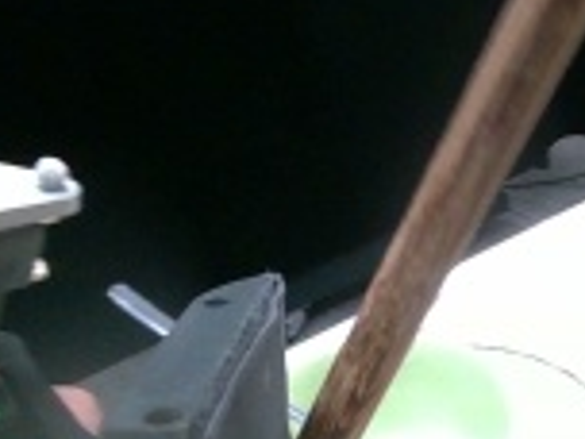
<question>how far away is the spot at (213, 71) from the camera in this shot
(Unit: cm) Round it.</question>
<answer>Approx. 130 centimetres.</answer>
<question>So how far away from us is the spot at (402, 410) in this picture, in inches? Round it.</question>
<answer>Approx. 15 inches.</answer>
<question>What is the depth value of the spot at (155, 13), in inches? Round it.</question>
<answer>Approx. 48 inches.</answer>
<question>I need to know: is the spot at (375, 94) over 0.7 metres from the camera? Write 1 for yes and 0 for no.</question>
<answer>1</answer>
